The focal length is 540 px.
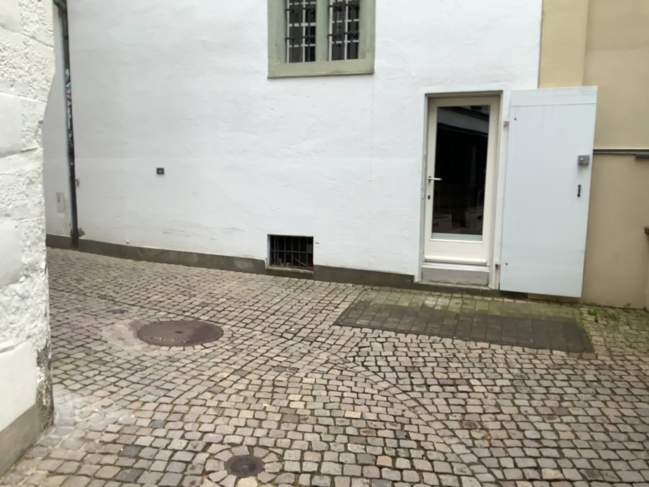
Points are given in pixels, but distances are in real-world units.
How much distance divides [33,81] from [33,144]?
0.31 meters

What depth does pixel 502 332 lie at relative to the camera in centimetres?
491

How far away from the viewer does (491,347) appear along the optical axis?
4484 millimetres

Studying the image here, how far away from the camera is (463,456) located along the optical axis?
2834mm

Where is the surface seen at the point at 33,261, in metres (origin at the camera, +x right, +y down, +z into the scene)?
(-1.46, 0.09, 2.74)

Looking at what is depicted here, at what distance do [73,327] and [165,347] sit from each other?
902 mm

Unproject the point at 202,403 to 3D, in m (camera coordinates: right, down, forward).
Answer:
(-0.72, 0.99, 3.32)

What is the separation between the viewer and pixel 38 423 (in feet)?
9.23

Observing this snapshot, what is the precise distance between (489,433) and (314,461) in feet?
3.46

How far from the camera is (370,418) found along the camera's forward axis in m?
3.23

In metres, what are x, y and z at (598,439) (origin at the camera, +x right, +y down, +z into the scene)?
(1.57, 1.10, 3.02)

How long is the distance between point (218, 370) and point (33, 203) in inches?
69.0

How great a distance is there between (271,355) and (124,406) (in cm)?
132

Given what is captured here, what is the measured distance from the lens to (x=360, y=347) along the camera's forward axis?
4.51m

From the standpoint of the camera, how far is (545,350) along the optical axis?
4414mm

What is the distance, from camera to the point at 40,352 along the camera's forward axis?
2865 millimetres

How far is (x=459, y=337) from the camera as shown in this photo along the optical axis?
478cm
